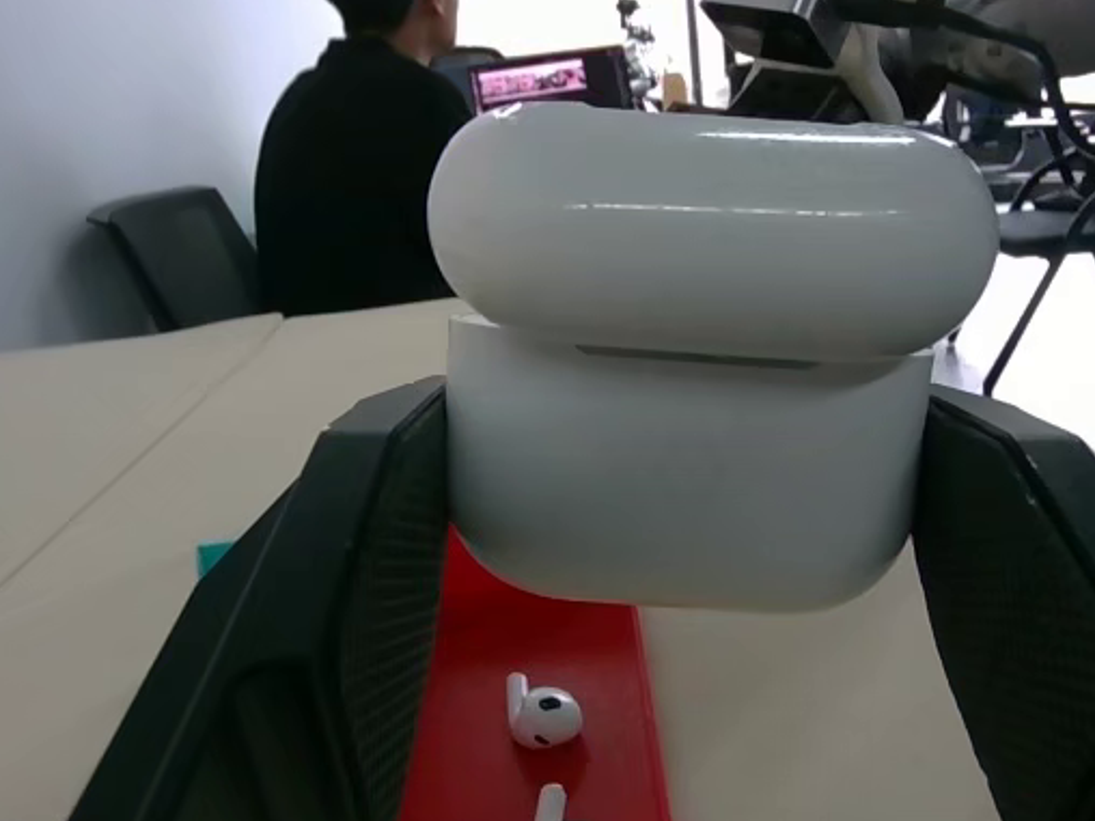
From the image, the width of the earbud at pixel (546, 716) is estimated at 1.6 cm.
